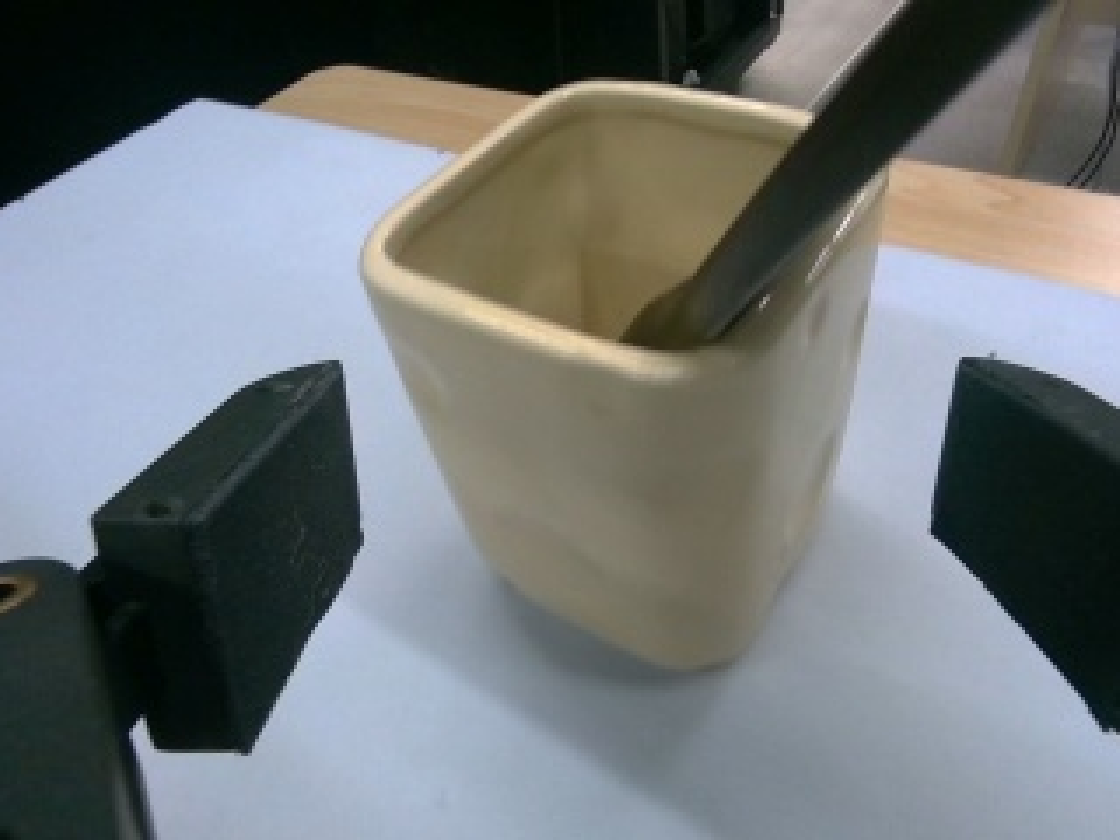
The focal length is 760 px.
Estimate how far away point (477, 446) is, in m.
0.152
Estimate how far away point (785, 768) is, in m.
0.177
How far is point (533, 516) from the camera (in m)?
0.160
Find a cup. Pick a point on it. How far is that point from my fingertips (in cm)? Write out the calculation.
Where the fingertips would meet: at (654, 463), depth ≈ 11.2 cm
Cup: at (638, 463), depth ≈ 12.7 cm
Ahead = object depth - fingertip depth = 12.7 - 11.2 = 1.5 cm
Right of the fingertips ≈ -0.1 cm
Down from the fingertips ≈ 0.1 cm
Distance = √(ahead² + right² + down²) = √(1.5² + (-0.1)² + 0.1²) = 1.5 cm
